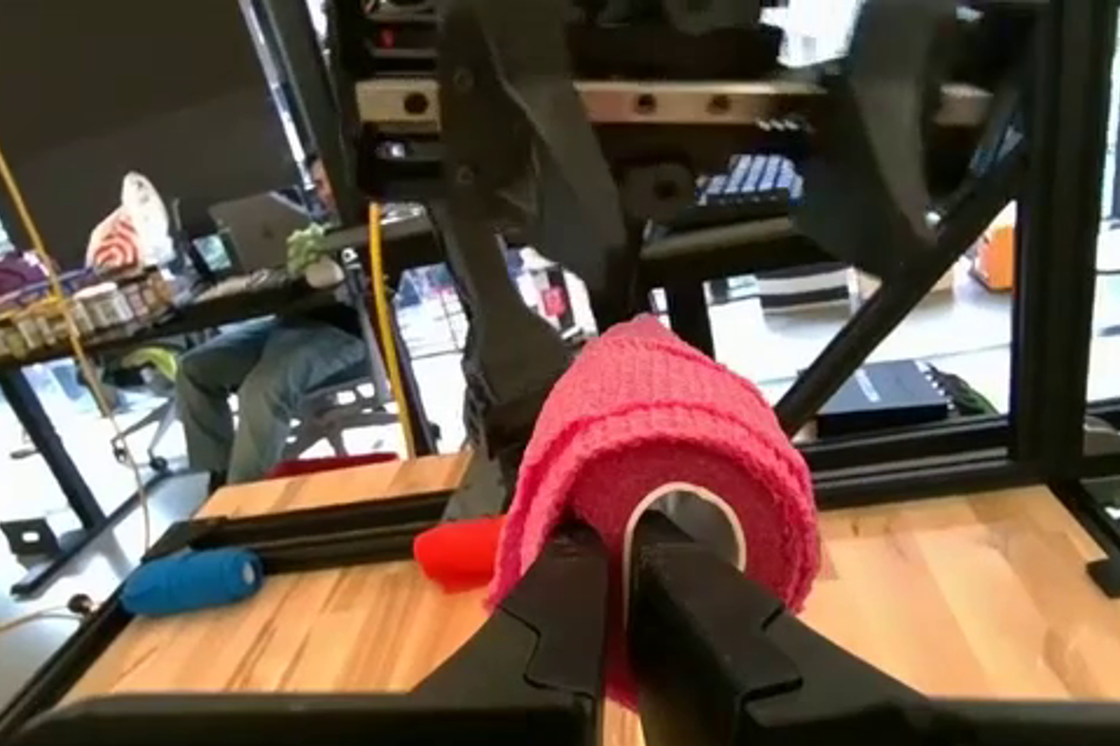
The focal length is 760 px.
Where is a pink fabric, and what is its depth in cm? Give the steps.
Pixel: (658, 419)
Edge pixels: (524, 459), (802, 464)
Size in the image = √((802 - 524)² + (464 - 459)²) = 278 px
Real size ≈ 4.0 cm
Depth = focal length · real size / size in the image = 760 · 4.0 / 278 = 10.9 cm
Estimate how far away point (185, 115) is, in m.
3.143
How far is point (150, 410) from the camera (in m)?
3.449
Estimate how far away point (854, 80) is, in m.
0.184
